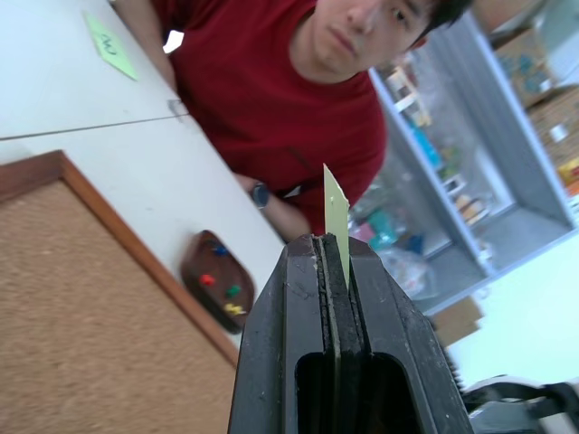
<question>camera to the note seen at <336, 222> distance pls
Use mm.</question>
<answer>90 mm</answer>
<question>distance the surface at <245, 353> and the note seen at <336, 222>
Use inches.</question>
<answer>1.6 in</answer>
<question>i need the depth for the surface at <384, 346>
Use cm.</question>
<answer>5.9 cm</answer>
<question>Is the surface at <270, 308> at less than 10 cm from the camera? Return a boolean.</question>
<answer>true</answer>
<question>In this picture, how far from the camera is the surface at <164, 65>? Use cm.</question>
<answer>63.1 cm</answer>
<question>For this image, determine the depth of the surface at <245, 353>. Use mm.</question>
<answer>62 mm</answer>
